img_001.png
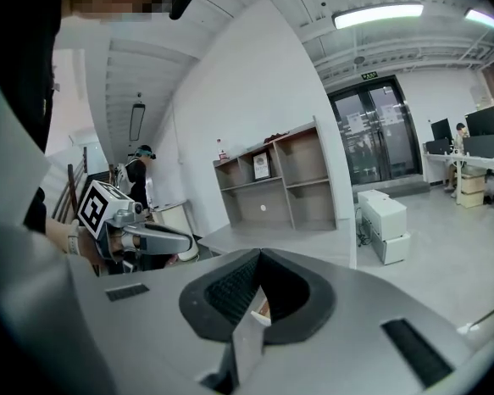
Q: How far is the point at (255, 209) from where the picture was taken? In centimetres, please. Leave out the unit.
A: 114.0
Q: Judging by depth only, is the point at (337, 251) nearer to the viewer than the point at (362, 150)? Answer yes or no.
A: Yes
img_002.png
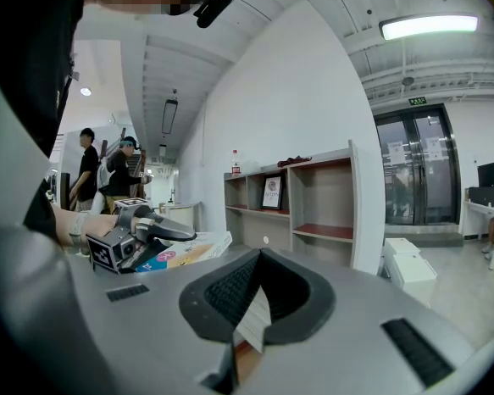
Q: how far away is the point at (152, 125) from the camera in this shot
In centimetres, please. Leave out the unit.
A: 258.9
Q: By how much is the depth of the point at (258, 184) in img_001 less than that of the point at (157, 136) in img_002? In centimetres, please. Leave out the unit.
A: 216.1
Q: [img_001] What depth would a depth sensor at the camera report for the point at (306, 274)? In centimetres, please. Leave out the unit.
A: 6.6
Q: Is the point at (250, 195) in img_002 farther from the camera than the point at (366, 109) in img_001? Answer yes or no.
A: No
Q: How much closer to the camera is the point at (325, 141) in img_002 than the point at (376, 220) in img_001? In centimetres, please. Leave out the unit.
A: 38.9
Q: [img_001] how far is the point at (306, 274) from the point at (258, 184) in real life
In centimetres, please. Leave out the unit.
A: 99.3
